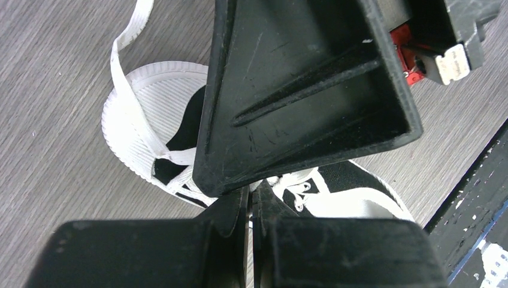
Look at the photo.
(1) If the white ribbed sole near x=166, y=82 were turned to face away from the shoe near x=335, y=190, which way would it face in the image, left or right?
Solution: left
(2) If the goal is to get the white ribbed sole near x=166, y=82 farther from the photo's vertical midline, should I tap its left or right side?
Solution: right
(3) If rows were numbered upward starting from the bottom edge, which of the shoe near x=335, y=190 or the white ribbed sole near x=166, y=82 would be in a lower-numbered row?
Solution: the shoe
